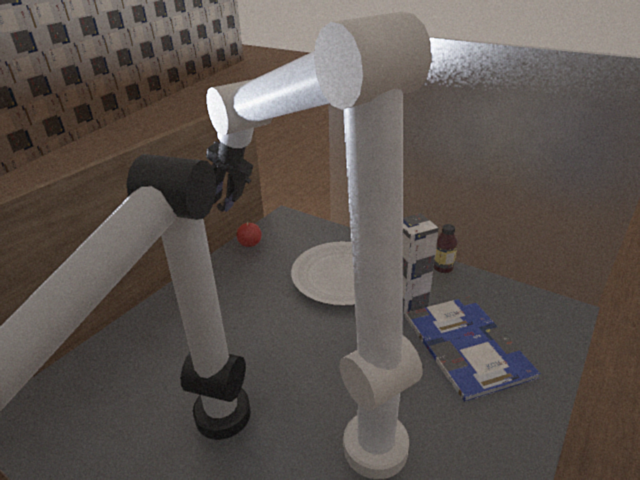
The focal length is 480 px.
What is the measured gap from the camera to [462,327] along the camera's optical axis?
3.330 feet

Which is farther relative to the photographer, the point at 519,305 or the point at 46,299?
the point at 519,305

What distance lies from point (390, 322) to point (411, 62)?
0.317m

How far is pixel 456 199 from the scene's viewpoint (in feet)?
4.885

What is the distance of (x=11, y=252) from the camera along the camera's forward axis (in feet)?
3.058

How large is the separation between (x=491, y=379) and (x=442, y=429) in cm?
14.7

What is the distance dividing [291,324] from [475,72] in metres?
0.826

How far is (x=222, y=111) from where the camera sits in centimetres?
80.2

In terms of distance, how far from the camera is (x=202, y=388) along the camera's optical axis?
0.767 m

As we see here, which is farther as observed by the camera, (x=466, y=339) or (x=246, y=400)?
(x=466, y=339)

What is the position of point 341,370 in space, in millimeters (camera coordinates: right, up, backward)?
(32, -192, -699)

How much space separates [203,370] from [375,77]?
52.8cm

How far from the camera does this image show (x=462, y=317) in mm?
1040

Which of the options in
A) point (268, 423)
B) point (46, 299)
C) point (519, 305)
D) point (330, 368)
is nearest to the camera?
point (46, 299)

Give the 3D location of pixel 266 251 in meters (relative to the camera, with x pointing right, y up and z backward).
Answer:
(-0.145, -0.031, -1.294)

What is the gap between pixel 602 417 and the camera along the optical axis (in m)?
1.584

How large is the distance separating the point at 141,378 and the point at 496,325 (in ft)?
2.426

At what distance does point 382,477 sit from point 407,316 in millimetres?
376

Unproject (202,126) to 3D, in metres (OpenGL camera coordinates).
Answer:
(-0.309, 0.299, -1.252)

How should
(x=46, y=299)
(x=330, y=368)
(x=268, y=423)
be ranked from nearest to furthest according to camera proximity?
(x=46, y=299), (x=268, y=423), (x=330, y=368)

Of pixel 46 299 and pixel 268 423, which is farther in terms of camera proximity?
pixel 268 423

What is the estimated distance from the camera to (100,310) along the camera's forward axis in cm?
115.0

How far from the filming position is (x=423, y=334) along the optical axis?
100.1 cm
